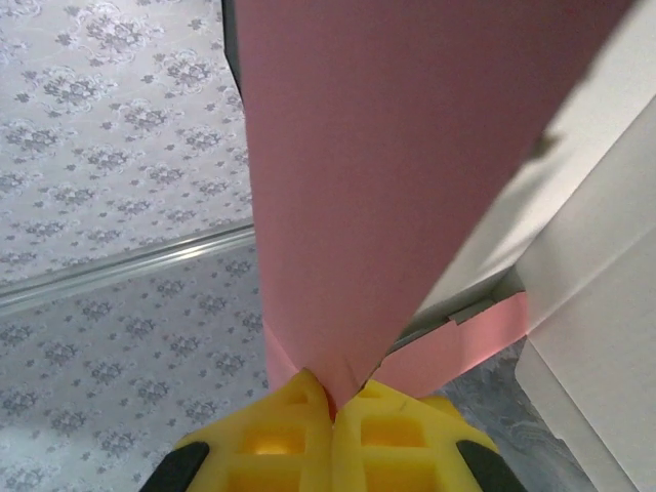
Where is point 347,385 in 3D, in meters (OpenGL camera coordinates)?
(0.004, -0.027, -0.078)

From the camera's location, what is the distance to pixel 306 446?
0.209 feet

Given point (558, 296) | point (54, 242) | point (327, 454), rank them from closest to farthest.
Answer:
point (327, 454)
point (558, 296)
point (54, 242)

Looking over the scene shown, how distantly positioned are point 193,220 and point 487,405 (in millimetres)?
618

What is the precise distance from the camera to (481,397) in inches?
10.17

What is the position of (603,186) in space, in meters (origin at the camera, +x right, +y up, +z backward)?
(0.096, 0.021, -0.139)

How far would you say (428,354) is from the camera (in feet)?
0.518

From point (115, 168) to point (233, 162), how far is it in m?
0.171

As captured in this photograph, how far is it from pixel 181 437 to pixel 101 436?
12.3 cm

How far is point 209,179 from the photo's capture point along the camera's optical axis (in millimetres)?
657

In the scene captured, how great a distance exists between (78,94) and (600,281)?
0.524 meters

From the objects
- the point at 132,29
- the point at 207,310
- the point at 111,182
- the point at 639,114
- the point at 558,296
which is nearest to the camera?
the point at 639,114

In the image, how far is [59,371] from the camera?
0.662m

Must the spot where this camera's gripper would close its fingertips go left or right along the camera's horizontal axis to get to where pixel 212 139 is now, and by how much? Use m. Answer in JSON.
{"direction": "left", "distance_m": 0.172}

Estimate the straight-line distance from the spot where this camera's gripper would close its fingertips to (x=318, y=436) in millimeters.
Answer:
28

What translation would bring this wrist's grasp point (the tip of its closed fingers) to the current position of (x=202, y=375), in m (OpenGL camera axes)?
(-0.219, -0.186, -0.590)

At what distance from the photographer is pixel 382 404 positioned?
0.250 ft

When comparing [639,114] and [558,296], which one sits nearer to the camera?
[639,114]

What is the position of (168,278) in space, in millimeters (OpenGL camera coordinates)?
(-306, -61, -761)

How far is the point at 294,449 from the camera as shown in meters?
0.073

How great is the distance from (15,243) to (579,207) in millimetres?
740

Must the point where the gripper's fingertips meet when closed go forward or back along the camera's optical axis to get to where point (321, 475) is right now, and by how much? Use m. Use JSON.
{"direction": "back", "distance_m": 0.037}

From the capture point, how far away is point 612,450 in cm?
17.1

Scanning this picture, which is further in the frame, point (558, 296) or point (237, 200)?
point (237, 200)

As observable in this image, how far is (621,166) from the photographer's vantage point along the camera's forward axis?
0.431 ft

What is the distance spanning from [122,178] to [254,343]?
1.147 ft

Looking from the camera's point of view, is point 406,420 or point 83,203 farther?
point 83,203
